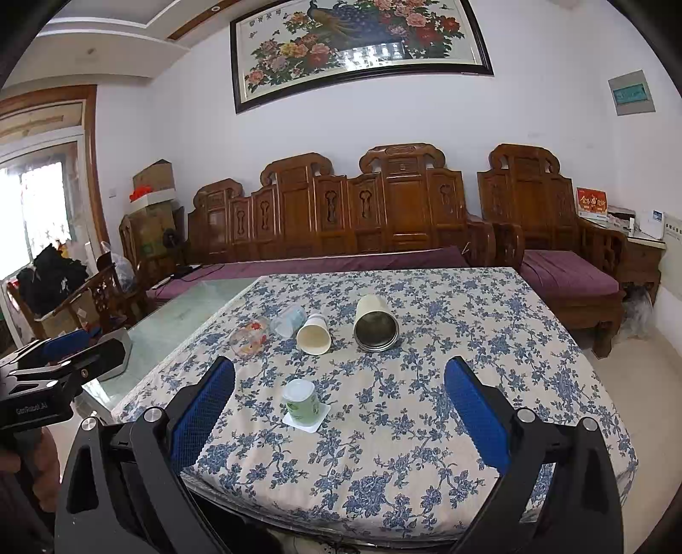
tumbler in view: Yes
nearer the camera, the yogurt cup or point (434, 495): point (434, 495)
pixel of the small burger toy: Not in the image
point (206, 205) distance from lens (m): 1.87
